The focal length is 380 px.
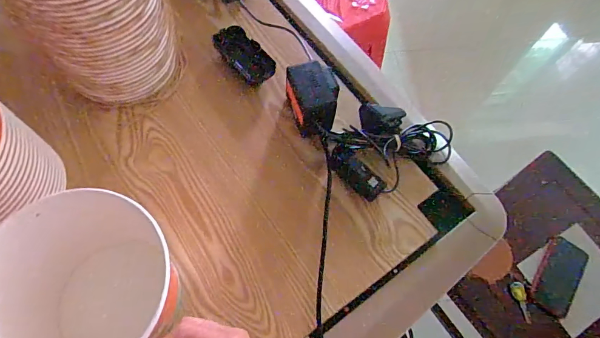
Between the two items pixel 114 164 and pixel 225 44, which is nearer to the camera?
pixel 114 164

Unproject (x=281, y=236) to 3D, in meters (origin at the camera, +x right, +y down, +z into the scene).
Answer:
(-0.023, 0.084, 0.469)

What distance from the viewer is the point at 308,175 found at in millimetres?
499

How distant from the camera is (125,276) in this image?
0.383 meters

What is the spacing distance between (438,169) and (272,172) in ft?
0.762

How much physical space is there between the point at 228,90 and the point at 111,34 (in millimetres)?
175

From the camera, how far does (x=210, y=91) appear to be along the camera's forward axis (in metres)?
0.550

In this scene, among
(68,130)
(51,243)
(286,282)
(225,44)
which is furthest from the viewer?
(225,44)

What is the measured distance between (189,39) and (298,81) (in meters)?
0.200

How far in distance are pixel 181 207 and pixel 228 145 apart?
0.349 feet

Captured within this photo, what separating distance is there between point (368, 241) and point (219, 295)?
7.54 inches

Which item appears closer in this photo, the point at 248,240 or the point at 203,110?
the point at 248,240

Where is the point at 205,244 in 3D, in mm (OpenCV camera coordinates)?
(-115, 92, 461)

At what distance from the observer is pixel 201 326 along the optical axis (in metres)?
0.308

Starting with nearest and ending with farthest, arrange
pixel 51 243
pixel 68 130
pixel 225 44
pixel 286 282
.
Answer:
pixel 51 243 → pixel 286 282 → pixel 68 130 → pixel 225 44

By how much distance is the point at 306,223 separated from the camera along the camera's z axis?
18.47 inches

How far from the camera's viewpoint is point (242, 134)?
1.743 feet

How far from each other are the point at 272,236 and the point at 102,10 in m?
0.319

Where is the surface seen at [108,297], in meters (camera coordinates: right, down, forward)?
(-0.191, 0.128, 0.375)

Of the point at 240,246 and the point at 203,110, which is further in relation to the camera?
the point at 203,110

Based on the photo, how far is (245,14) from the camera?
0.614 m

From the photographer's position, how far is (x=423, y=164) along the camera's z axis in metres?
0.512

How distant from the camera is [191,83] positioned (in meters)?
0.551
